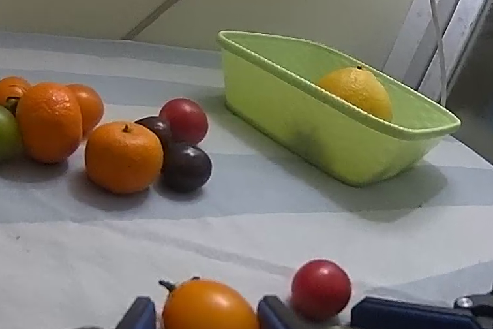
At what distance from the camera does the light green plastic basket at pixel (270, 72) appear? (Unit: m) 0.310 m
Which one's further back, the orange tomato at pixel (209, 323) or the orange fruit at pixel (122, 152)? The orange fruit
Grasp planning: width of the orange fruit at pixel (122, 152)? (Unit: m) 0.036 m
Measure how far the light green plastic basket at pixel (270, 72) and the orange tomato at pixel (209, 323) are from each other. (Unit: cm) 21.2 cm
